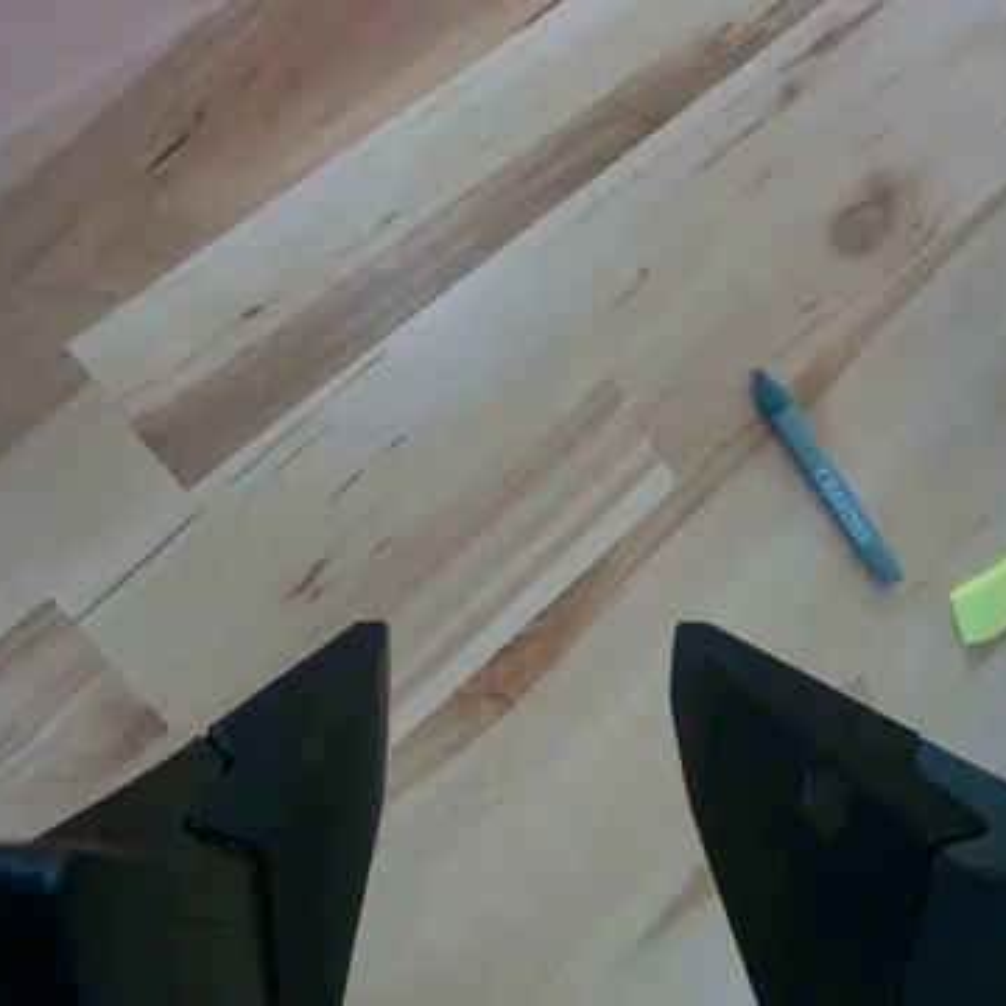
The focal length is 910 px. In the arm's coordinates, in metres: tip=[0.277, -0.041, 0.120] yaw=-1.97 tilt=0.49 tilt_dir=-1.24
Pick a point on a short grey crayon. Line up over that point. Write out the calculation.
Short grey crayon: at (828, 482)
Going straight down, the gripper lands at: (315, 571)
Error right in the picture ~ 0.164 m
Error up in the picture ~ 0.023 m
Picture right, in the arm's axes = (cos(yaw), sin(yaw)) = (cos(-1.97), sin(-1.97)) = (-0.389, -0.921)
Picture up, in the arm's axes = (-sin(yaw), cos(yaw)) = (0.921, -0.389)
Move = error right * picture right + error up * picture up = 0.164 * (-0.389, -0.921) + 0.023 * (0.921, -0.389) = (-0.043, -0.160) m
Target = tip + move = (0.277, -0.041) + (-0.043, -0.160) = (0.234, -0.201) m
Length of the move = sqrt((-0.043)**2 + (-0.160)**2) = 0.166 m
Already lined up (within 0.02 m)? 0.166 >= 0.02, so no
